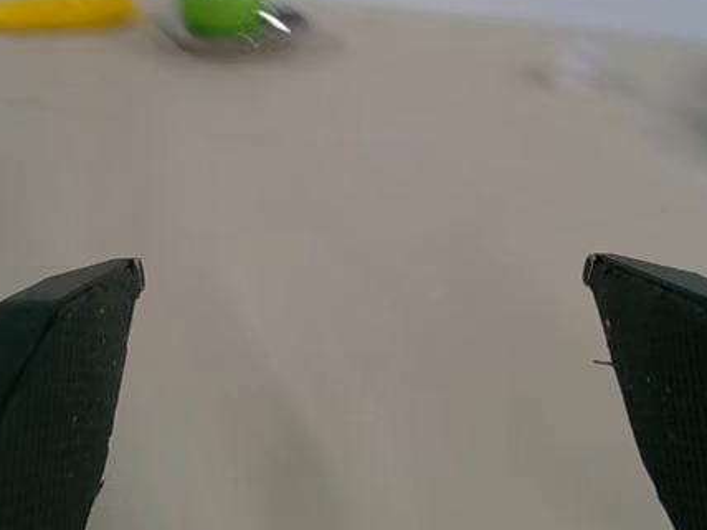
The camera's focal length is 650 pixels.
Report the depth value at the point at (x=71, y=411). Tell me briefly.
I'd estimate 75 millimeters.

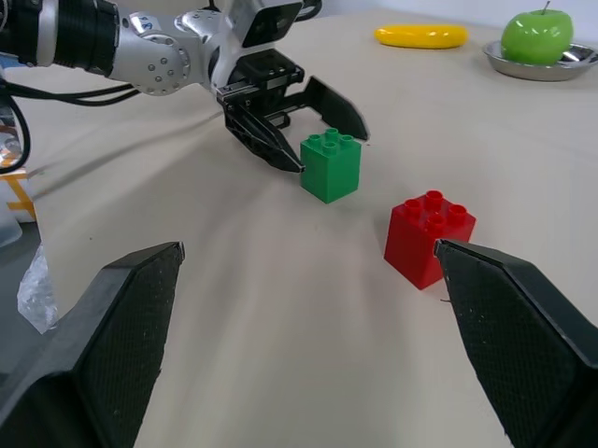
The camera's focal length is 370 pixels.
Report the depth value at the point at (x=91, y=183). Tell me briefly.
I'd estimate 322 millimeters.

